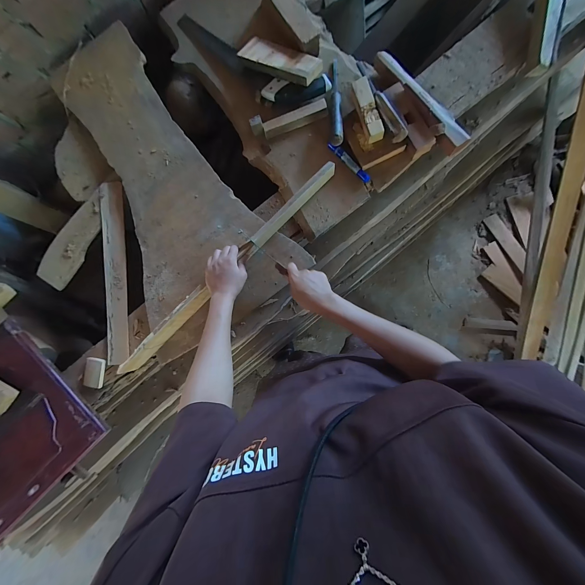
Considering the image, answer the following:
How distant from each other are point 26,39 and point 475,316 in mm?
2002

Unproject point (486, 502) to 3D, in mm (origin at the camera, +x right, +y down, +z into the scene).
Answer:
(117, 127, 151)

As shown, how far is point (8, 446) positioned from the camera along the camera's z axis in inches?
24.43

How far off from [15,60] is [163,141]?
20.18 inches

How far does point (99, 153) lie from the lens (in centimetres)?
69.9

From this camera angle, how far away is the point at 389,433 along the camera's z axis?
0.692 feet

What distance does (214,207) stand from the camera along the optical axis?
2.098 ft

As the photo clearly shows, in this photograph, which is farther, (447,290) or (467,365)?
(447,290)

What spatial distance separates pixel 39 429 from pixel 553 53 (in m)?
1.494

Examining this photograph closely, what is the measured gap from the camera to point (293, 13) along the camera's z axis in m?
0.588

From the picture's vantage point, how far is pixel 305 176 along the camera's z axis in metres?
0.621

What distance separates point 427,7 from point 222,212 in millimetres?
870

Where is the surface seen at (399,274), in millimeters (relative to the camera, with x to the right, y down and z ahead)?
(587, -97, 1368)

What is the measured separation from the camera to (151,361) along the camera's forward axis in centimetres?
68.7

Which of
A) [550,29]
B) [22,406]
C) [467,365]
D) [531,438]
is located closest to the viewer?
[531,438]

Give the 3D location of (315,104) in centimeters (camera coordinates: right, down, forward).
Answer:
(5.5, -45.4, 60.4)

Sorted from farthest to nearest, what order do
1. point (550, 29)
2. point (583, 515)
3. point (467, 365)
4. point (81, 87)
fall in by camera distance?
point (81, 87)
point (550, 29)
point (467, 365)
point (583, 515)

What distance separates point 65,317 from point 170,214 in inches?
27.56

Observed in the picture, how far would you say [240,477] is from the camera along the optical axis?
0.691ft

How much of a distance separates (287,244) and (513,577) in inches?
22.25

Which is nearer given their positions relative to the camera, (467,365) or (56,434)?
(467,365)

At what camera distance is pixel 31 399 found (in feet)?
2.118
